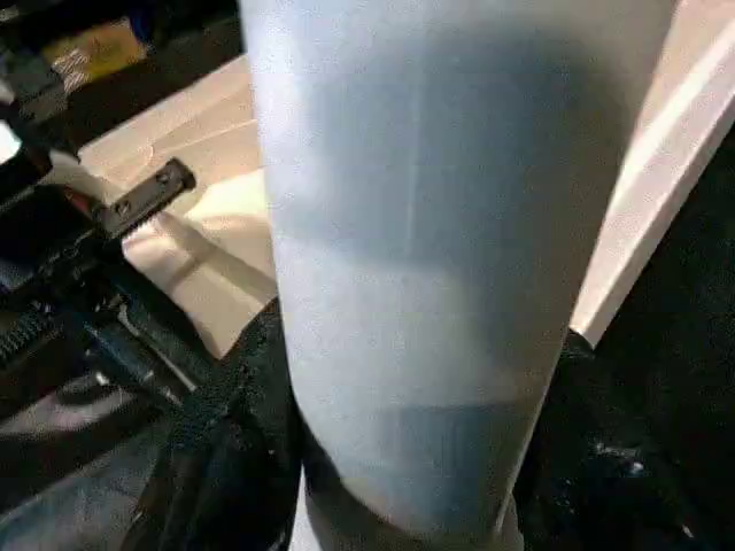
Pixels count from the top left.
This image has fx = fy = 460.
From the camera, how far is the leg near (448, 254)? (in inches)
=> 2.0 inches
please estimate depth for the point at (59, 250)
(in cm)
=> 17.9 centimetres
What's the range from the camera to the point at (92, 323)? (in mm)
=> 181 millimetres
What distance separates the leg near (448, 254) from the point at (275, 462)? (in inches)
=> 1.6 inches
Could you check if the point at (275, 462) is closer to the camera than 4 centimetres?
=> no
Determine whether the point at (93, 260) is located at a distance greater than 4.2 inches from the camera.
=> yes
